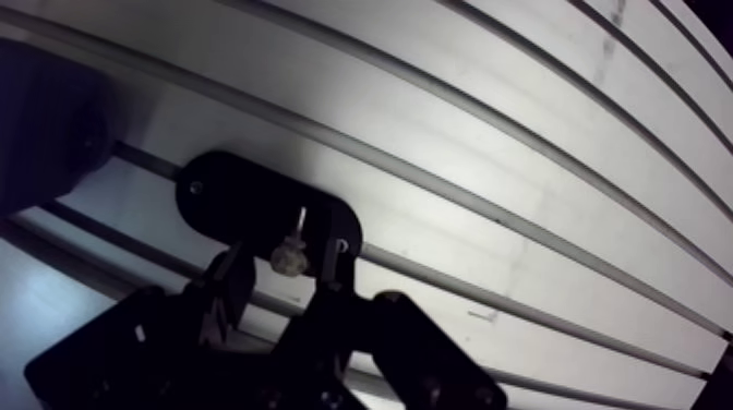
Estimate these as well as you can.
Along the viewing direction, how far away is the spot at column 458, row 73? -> About 219mm
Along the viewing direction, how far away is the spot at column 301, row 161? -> About 219mm
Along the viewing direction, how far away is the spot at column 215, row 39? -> About 199mm
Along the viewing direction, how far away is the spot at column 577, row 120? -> About 233mm
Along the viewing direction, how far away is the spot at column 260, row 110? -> About 216mm
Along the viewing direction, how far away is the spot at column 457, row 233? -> About 238mm
